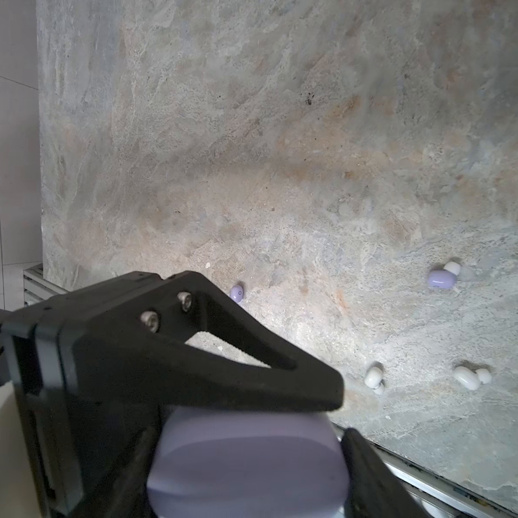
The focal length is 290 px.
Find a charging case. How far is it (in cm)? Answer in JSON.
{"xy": [247, 466], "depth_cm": 8.0}
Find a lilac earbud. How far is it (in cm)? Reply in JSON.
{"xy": [442, 277], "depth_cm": 25.9}
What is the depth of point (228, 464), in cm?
8.0
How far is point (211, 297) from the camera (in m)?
0.123
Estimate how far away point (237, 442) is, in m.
0.079
